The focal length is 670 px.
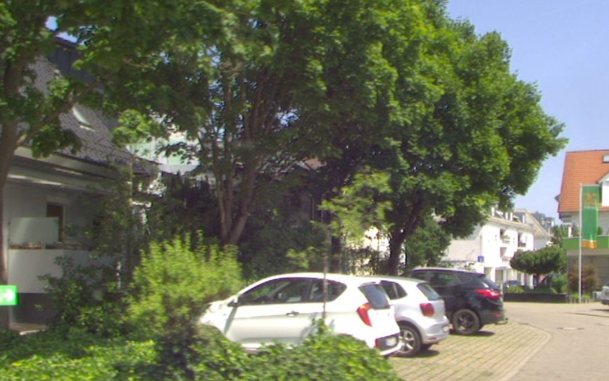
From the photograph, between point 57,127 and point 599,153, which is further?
point 599,153

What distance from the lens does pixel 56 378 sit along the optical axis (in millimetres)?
7694

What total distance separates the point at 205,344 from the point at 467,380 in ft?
14.2

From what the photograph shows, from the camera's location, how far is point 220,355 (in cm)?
766

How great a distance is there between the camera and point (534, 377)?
33.3 ft

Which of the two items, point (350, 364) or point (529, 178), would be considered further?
point (529, 178)

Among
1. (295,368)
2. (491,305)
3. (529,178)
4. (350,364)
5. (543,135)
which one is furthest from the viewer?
(529,178)

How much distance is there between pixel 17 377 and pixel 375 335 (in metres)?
5.02

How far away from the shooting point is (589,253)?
4479 centimetres

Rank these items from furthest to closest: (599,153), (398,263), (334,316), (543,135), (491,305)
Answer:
1. (599,153)
2. (398,263)
3. (543,135)
4. (491,305)
5. (334,316)

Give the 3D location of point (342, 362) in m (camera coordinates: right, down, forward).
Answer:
(0.45, 1.94, 7.78)

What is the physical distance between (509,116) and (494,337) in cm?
681

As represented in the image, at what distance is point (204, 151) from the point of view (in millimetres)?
14087

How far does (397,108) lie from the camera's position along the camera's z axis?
15.0m

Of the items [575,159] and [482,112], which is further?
[575,159]

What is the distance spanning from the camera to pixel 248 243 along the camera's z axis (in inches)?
620

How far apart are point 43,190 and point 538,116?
1696 cm

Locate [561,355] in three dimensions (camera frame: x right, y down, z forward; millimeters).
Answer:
(5111, 3151, 13165)

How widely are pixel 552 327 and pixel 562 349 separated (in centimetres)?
684

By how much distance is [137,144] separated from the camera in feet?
35.5

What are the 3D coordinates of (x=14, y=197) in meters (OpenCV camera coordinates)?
(-7.21, 0.19, 16.84)

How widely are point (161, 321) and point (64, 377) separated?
136 cm

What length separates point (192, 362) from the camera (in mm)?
7748
